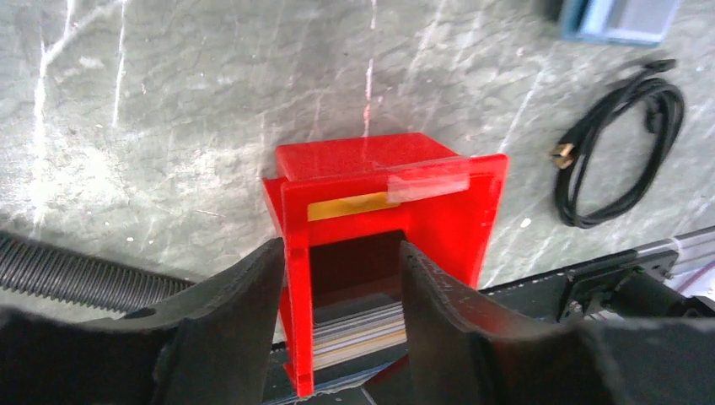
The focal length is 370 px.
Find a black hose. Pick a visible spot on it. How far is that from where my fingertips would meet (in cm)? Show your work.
Where the fingertips would meet: pixel (341, 247), depth ~ 14.9 cm
Black hose: pixel (48, 272), depth ~ 19.0 cm
Ahead = object depth - fingertip depth = 19.0 - 14.9 = 4.1 cm
Right of the fingertips ~ -15.6 cm
Down from the fingertips ~ 1.8 cm
Total distance = sqrt(ahead**2 + right**2 + down**2) = sqrt(4.1**2 + (-15.6)**2 + 1.8**2) = 16.2 cm
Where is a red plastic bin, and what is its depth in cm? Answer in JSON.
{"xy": [432, 189], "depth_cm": 17.7}
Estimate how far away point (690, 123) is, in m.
0.375
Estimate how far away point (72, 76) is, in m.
0.170
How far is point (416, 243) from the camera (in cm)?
27.8
